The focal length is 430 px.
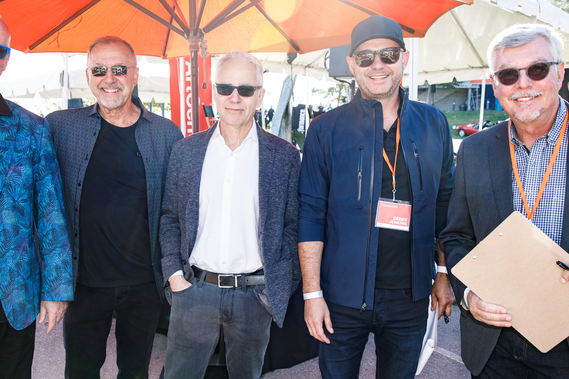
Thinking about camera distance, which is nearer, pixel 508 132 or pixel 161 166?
pixel 508 132

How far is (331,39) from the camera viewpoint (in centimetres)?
329

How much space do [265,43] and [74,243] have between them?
2.34m

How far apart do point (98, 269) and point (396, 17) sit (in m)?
2.23

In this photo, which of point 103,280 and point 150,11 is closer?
point 103,280

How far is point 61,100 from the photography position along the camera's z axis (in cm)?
1263

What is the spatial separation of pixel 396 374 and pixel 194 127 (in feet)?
7.11

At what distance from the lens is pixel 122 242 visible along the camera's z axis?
86.7 inches

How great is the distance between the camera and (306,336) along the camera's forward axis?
3315 millimetres

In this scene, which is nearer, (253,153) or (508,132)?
(508,132)

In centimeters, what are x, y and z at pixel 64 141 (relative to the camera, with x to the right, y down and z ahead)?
(-120, -26, 225)

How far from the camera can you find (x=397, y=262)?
2.03 meters

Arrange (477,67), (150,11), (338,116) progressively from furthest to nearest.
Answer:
(477,67), (150,11), (338,116)

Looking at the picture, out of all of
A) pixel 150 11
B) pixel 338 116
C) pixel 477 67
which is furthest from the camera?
pixel 477 67

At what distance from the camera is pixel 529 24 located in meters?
1.84

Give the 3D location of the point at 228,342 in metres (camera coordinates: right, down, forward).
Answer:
(-0.28, 0.77, 2.11)

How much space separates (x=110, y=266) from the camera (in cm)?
218

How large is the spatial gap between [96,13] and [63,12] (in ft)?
0.84

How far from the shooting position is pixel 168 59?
24.9 feet

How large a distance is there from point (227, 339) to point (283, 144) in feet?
3.40

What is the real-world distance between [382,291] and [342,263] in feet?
0.77

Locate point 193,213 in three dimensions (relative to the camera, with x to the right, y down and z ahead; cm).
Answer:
(-45, 12, 207)

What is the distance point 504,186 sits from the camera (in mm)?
1763
